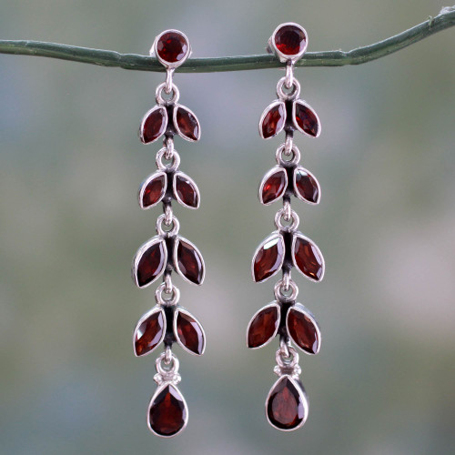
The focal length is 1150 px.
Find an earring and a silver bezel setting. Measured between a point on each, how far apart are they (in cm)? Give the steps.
Earring: pixel (288, 238), depth ≈ 17.8 cm
Silver bezel setting: pixel (142, 320), depth ≈ 17.6 cm
Difference across the image ≈ 2.6 cm
Depth difference = 17.8 − 17.6 = 0.2 cm
Distance = √(difference across the image² + depth difference²) = √(2.6² + 0.2²) = 2.6 cm
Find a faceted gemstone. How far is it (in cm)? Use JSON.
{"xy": [167, 411], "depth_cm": 17.6}
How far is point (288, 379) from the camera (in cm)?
17.8
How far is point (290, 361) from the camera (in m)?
0.18
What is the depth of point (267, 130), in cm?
17.6
